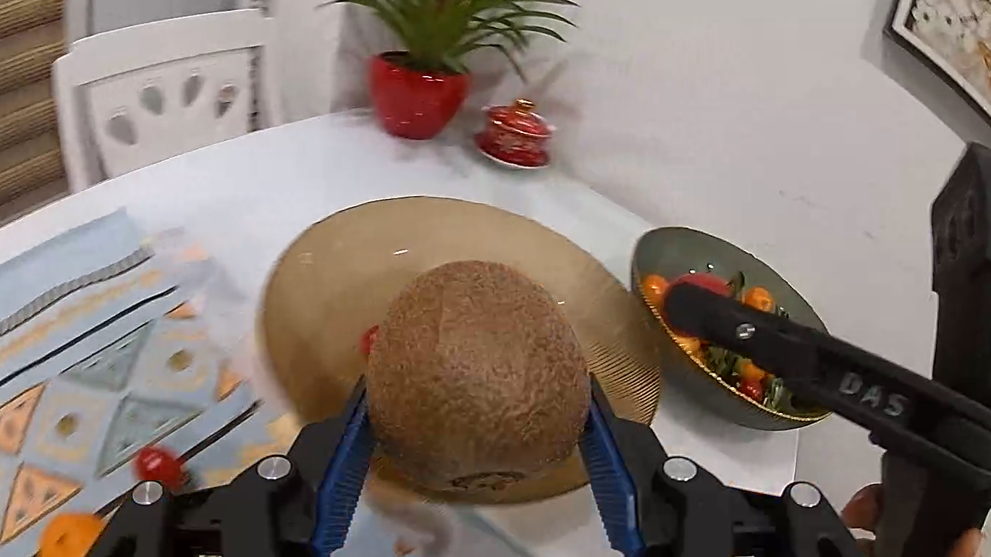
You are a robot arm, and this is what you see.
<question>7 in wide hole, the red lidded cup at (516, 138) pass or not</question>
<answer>Yes.</answer>
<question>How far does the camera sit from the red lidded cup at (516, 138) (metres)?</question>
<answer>0.59</answer>
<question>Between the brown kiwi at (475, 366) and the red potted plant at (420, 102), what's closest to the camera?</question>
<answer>brown kiwi</answer>
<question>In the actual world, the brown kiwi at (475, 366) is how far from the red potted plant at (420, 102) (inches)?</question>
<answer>23</answer>
